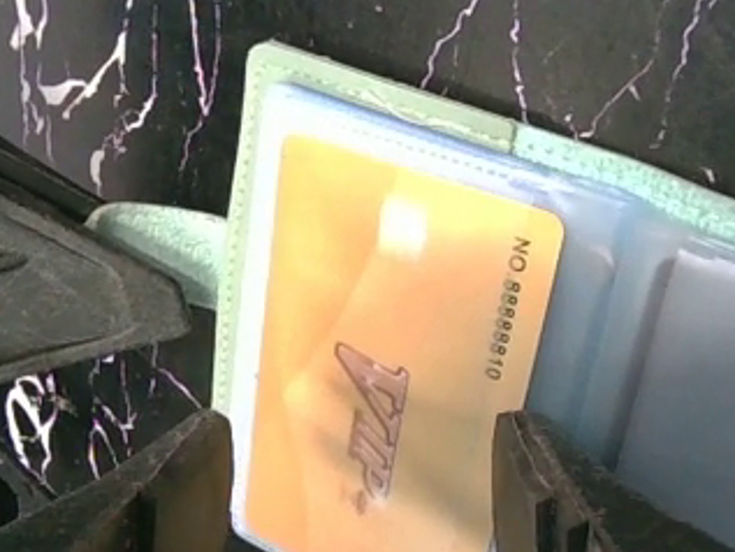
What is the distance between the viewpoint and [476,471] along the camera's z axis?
15.5 cm

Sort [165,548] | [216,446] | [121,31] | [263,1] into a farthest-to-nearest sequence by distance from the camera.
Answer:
[121,31] → [263,1] → [216,446] → [165,548]

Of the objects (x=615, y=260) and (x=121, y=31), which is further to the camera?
(x=121, y=31)

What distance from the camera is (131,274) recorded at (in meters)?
0.19

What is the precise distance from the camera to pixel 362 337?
0.538ft

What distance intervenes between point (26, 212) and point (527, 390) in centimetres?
10.7

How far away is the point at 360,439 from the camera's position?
16.9 centimetres

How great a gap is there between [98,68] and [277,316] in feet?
0.29

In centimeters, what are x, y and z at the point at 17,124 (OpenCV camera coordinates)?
(-9.6, -4.1, 25.6)

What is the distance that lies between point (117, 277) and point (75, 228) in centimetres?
1.3

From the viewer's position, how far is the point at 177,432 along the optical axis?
0.423 ft

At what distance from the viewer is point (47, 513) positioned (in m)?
0.10

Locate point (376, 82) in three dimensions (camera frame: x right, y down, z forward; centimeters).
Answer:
(0.2, -3.3, 16.0)

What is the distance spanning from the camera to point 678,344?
5.09 inches

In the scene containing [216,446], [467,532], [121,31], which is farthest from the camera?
[121,31]

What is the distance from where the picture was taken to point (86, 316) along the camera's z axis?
192 millimetres

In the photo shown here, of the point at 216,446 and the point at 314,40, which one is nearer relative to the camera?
the point at 216,446

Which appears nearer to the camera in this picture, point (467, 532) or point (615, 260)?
point (615, 260)

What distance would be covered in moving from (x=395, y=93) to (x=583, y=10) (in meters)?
0.04

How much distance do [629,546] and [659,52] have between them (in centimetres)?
7.5

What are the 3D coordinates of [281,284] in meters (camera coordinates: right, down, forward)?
(-0.016, 0.002, 0.174)

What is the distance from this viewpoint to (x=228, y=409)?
19.3 cm

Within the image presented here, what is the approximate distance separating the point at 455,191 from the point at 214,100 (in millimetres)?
74
